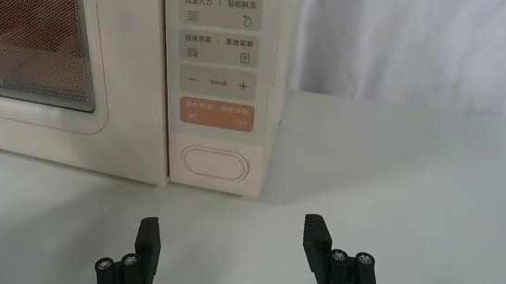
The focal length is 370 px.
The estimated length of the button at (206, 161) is 0.056 m.
